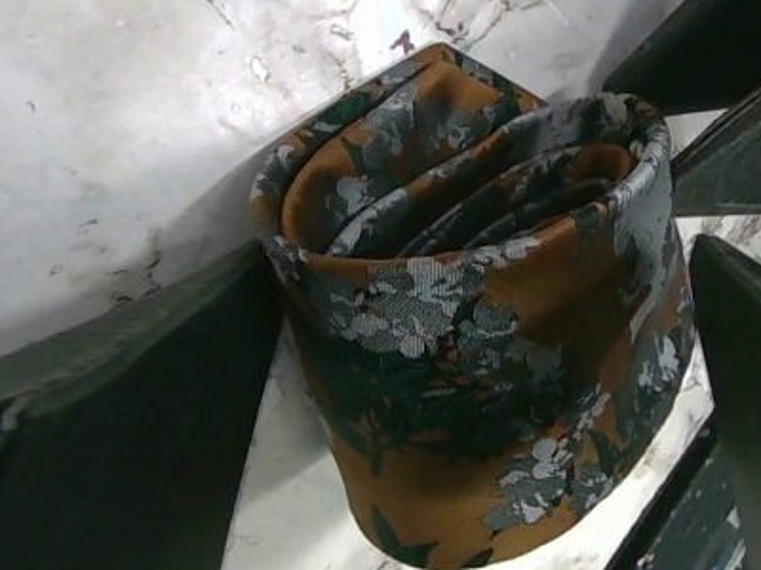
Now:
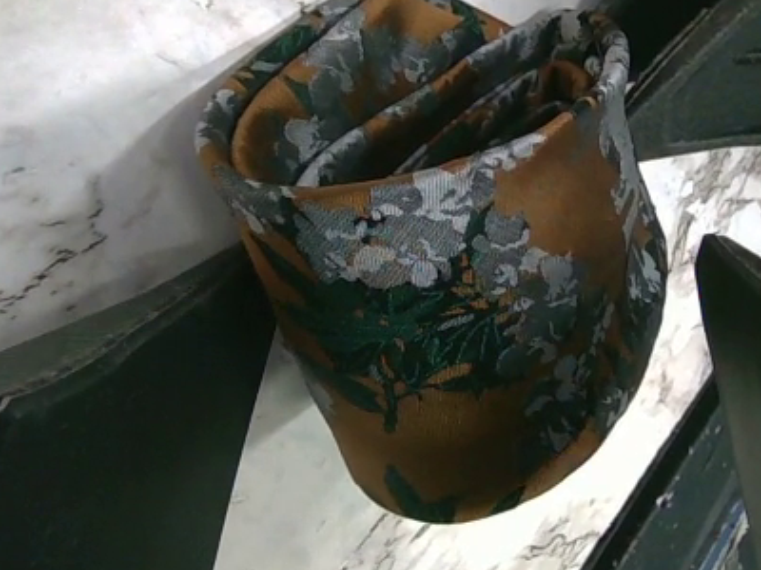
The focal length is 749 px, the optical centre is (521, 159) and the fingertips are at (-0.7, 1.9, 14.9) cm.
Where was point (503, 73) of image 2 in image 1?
[540, 144]
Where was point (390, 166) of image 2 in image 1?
[425, 222]
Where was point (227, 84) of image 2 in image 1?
[289, 141]
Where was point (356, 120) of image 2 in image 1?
[401, 180]
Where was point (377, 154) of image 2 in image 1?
[417, 211]
